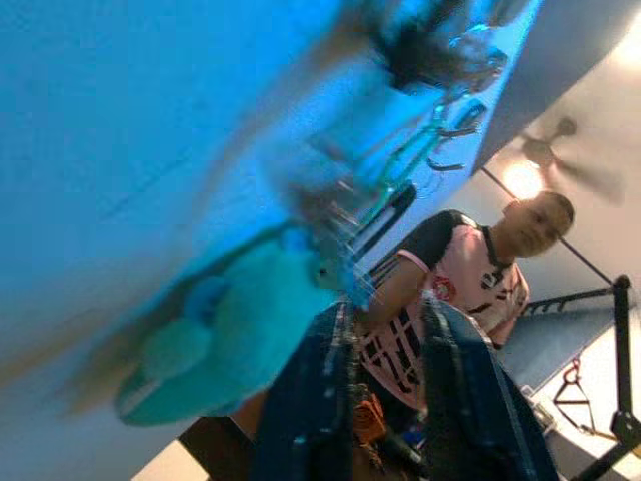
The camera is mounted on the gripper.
Question: Could you tell me how far apart the spot at [489, 369] and the spot at [165, 168] really are? (in meters) Digits only.
Answer: 0.076

Question: Could you tell me how far apart the spot at [300, 157] and the spot at [334, 388] really are? (in meters) Digits only.
Answer: 0.066

Question: Could you tell me how far apart the spot at [469, 466] and the spot at [424, 143] really are? (in meters) Digits only.
Answer: 0.148

Question: Find the distance between the spot at [469, 466] and the camera. (in meters) Digits only.
Answer: 0.069

Question: camera to the spot at [489, 369] distance pls
(in meters) Digits only.
Answer: 0.082

Question: What's farther from the viewpoint: the spot at [300, 157] or the spot at [424, 143]?
Answer: spot at [424, 143]

Question: At what distance from the camera does the spot at [165, 168] appear? (in meters) Digits only.
Answer: 0.080

Question: Find the distance between the spot at [334, 388] and the camera. (in meters) Digits only.
Answer: 0.080

